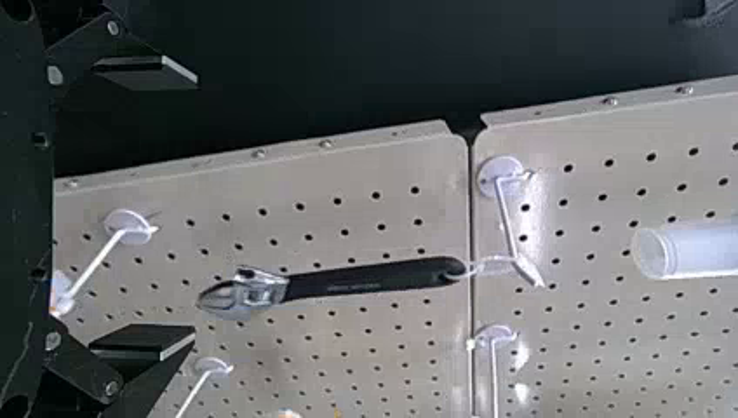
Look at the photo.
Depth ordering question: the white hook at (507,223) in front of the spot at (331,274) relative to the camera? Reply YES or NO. NO.
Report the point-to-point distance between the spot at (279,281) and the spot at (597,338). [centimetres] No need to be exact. ~34cm.
